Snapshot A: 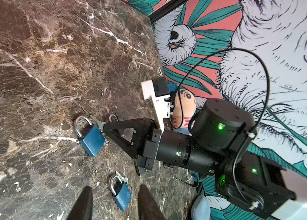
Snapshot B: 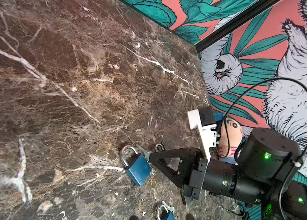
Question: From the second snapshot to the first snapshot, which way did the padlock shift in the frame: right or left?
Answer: left

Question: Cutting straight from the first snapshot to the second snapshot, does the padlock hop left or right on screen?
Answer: right

